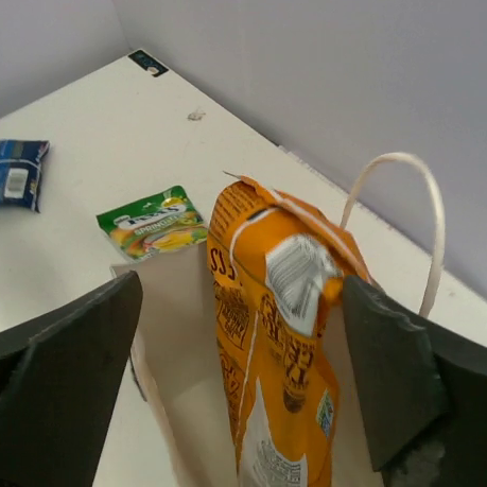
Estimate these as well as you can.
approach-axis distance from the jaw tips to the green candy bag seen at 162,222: 29.9 cm
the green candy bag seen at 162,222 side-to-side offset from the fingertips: 12.8 cm left
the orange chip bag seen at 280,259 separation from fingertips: 2.6 cm
